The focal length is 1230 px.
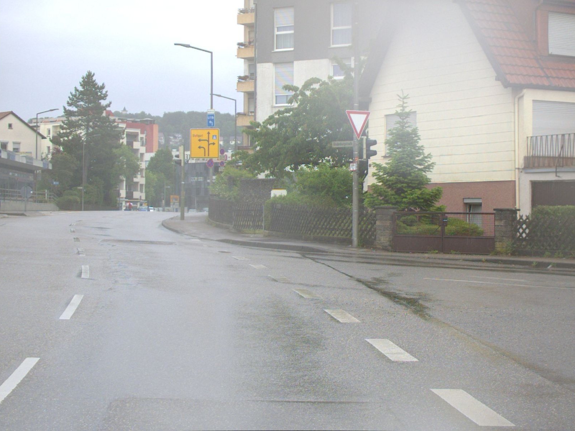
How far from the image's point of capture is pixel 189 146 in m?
50.7

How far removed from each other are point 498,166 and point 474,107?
2.01 m

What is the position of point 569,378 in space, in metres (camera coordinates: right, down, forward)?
(2.40, 1.38, 10.53)

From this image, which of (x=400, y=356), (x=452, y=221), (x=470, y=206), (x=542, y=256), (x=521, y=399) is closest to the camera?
(x=521, y=399)

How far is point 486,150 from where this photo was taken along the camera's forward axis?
34066mm

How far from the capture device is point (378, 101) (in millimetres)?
38717

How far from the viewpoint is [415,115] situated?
1280 inches

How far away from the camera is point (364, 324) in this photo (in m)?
14.0

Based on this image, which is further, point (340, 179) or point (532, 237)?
point (340, 179)

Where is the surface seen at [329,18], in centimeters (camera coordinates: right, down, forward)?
(218, -1005, 6332)

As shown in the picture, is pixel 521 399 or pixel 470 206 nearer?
pixel 521 399

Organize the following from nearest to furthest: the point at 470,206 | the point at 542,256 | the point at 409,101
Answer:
the point at 542,256 → the point at 470,206 → the point at 409,101

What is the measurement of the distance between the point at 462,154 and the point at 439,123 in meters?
1.53

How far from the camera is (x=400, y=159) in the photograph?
3782 centimetres

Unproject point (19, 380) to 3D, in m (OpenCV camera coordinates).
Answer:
(-2.08, 1.28, 9.57)

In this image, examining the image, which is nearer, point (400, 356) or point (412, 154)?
point (400, 356)

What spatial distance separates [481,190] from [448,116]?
2.68 metres

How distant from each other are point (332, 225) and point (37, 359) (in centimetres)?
2282

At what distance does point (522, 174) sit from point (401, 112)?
6223 millimetres

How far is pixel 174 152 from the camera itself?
6225 cm

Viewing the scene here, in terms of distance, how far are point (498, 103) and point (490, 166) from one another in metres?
1.74

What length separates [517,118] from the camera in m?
32.9

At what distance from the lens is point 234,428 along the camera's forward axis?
7958mm
